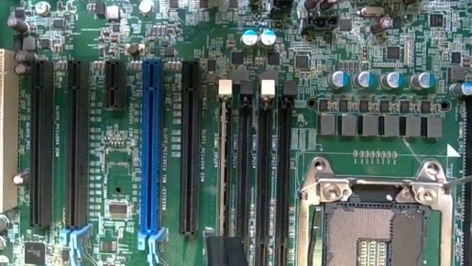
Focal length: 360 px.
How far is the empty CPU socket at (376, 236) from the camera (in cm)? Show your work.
True span: about 7.7 cm
Opposite edges: (299, 233), (452, 239)
Apparent span = sqrt((452 - 299)^2 + (239 - 233)^2) = 153 px
Distance from the camera = focal length * true span / apparent span = 360 * 7.7 / 153 = 18.1 cm
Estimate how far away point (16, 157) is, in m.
0.199
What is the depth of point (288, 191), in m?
0.187
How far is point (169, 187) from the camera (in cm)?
19.6
